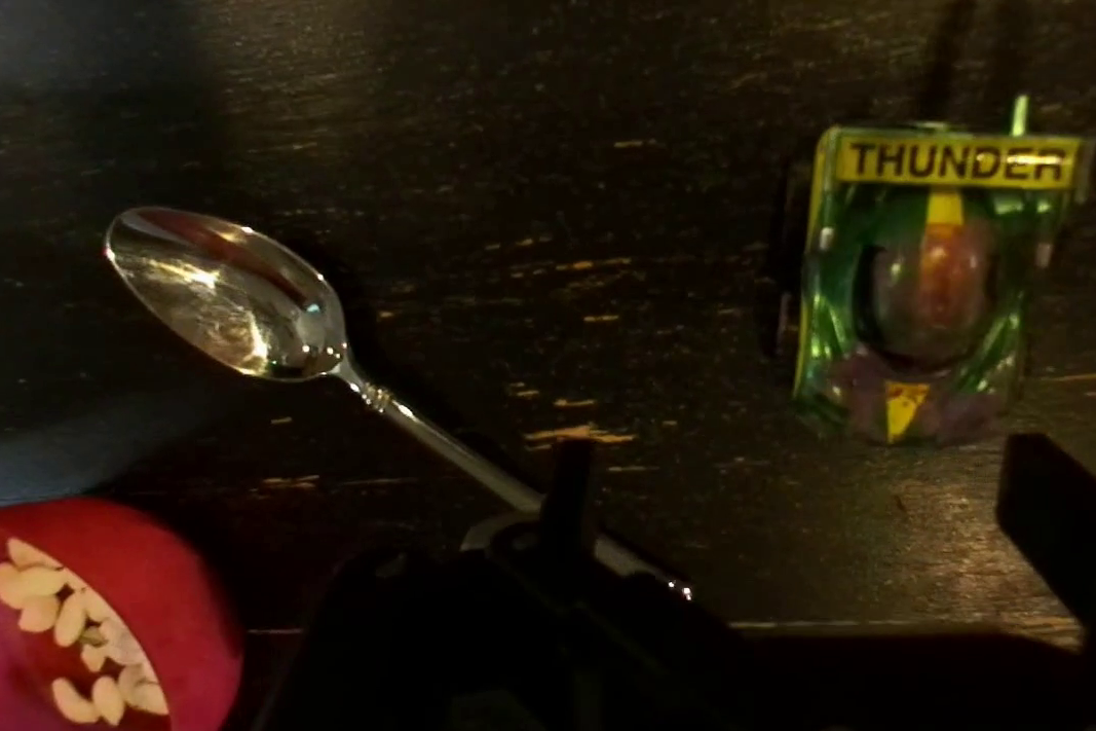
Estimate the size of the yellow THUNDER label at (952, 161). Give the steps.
Real size ≈ 4.6 cm
Edges: (836, 160), (1076, 163)
Size in the image = √((1076 - 836)² + (163 - 160)²) = 240 px
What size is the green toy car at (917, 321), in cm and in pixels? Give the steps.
Real size ≈ 7.1 cm
Edges: (891, 443), (959, 130)
Size in the image = √((959 - 891)² + (443 - 130)²) = 320 px
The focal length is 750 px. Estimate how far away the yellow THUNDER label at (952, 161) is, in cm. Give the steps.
Depth = focal length · real size / size in the image = 750 · 4.6 / 240 = 14.4 cm
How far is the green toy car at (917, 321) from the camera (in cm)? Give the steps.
Depth = focal length · real size / size in the image = 750 · 7.1 / 320 = 16.6 cm
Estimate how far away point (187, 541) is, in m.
0.251
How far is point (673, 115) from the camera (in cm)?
20.2
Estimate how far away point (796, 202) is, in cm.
20.1
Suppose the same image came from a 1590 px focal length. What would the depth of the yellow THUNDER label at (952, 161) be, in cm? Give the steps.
Depth = focal length · real size / size in the image = 1590 · 4.6 / 240 = 30.5 cm
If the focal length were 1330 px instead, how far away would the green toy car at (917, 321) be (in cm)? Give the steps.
Depth = focal length · real size / size in the image = 1330 · 7.1 / 320 = 29.5 cm
